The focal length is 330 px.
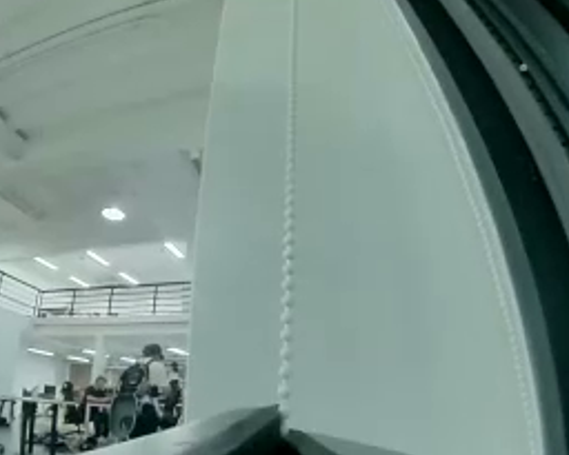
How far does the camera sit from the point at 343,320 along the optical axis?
0.235 m

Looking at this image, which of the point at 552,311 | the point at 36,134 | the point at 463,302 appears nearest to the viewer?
the point at 552,311

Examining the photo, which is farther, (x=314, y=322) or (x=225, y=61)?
(x=225, y=61)

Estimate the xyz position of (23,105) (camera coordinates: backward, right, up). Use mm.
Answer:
(-1707, -1588, 780)

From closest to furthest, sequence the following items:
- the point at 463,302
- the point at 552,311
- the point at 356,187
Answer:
1. the point at 552,311
2. the point at 463,302
3. the point at 356,187

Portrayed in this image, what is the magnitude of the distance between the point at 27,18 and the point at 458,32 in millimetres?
1868

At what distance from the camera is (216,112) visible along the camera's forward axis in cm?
34.7

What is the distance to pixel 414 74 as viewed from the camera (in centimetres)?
32.4

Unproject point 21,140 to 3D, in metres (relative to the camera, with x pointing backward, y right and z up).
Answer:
(-1.929, -1.789, 0.625)

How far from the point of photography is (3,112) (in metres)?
1.724

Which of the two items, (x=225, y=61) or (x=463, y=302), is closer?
(x=463, y=302)

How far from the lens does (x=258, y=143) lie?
32.0cm

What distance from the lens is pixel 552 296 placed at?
17.9cm

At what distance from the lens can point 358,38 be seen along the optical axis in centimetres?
37.2

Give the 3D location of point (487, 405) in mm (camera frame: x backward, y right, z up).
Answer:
(-179, 132, -112)

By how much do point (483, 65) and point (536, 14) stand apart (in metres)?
0.078

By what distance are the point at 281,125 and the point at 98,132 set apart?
6.529 ft

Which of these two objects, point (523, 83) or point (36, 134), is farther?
point (36, 134)

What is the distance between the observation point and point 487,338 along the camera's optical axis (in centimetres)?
20.0

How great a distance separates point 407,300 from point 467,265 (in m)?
0.053

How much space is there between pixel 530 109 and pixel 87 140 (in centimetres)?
222.2

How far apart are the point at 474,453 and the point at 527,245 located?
0.464 feet

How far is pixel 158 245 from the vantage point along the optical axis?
3.766m
